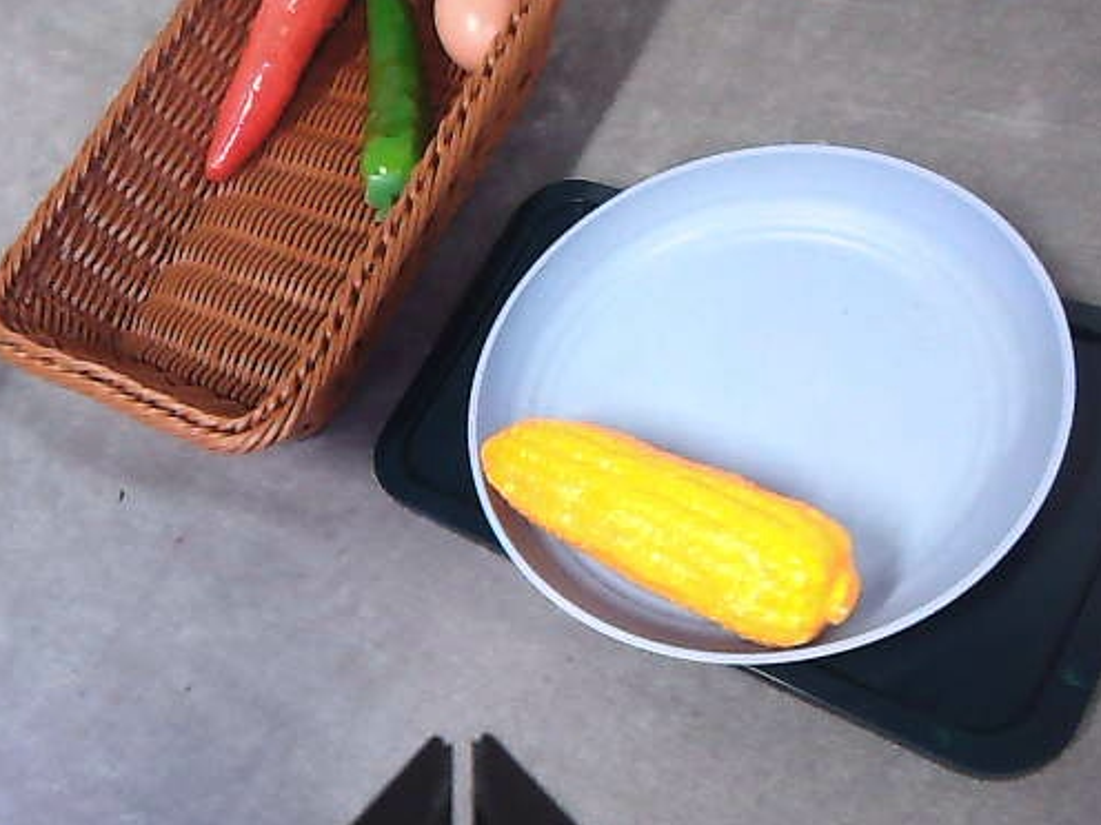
the flat black tray at [973, 686] z-depth - 307 millimeters.
the orange-yellow corn at [673, 531] measured width - 43 millimeters.
the orange-yellow corn at [673, 531] longest visible dimension - 133 millimeters.
deeper of the brown wicker basket at [176, 307] and the light-blue plate at [795, 287] - The brown wicker basket.
